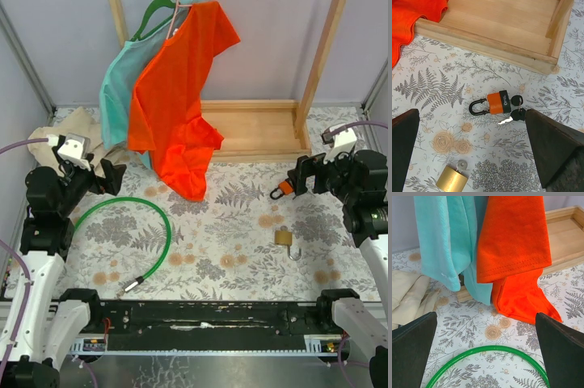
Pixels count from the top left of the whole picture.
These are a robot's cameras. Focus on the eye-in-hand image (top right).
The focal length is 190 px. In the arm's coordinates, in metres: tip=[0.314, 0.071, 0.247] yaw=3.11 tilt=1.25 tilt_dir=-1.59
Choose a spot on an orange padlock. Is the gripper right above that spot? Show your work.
Orange padlock: pixel (498, 103)
Where the gripper would land: (478, 143)
Offset right in the picture: about 0.044 m
Offset up in the picture: about 0.076 m
Picture right, in the arm's axes = (cos(yaw), sin(yaw)) = (cos(3.11), sin(3.11)) = (-1.000, 0.032)
Picture up, in the arm's axes = (-sin(yaw), cos(yaw)) = (-0.032, -1.000)
Move = offset right * picture right + offset up * picture up = 0.044 * (-1.000, 0.032) + 0.076 * (-0.032, -1.000) = (-0.046, -0.075) m
Goal = tip + move = (0.314, 0.071) + (-0.046, -0.075) = (0.268, -0.004) m
Length of the move = sqrt((-0.046)^2 + (-0.075)^2) = 0.088 m
Lined up (within 0.02 m)? 0.088 >= 0.02, so no
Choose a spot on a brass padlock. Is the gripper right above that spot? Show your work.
Brass padlock: pixel (452, 179)
Where the gripper would land: (478, 143)
Offset right in the picture: about -0.046 m
Offset up in the picture: about -0.063 m
Picture right, in the arm's axes = (cos(yaw), sin(yaw)) = (cos(3.11), sin(3.11)) = (-1.000, 0.032)
Picture up, in the arm's axes = (-sin(yaw), cos(yaw)) = (-0.032, -1.000)
Move = offset right * picture right + offset up * picture up = -0.046 * (-1.000, 0.032) + (-0.063) * (-0.032, -1.000) = (0.048, 0.062) m
Goal = tip + move = (0.314, 0.071) + (0.048, 0.062) = (0.362, 0.133) m
Length of the move = sqrt(0.048^2 + 0.062^2) = 0.078 m
Lined up (within 0.02 m)? 0.078 >= 0.02, so no
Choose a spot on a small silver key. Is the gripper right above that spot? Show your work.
Small silver key: pixel (462, 164)
Where the gripper would land: (478, 143)
Offset right in the picture: about -0.030 m
Offset up in the picture: about -0.039 m
Picture right, in the arm's axes = (cos(yaw), sin(yaw)) = (cos(3.11), sin(3.11)) = (-1.000, 0.032)
Picture up, in the arm's axes = (-sin(yaw), cos(yaw)) = (-0.032, -1.000)
Move = offset right * picture right + offset up * picture up = -0.030 * (-1.000, 0.032) + (-0.039) * (-0.032, -1.000) = (0.031, 0.038) m
Goal = tip + move = (0.314, 0.071) + (0.031, 0.038) = (0.345, 0.109) m
Length of the move = sqrt(0.031^2 + 0.038^2) = 0.049 m
Lined up (within 0.02 m)? 0.049 >= 0.02, so no
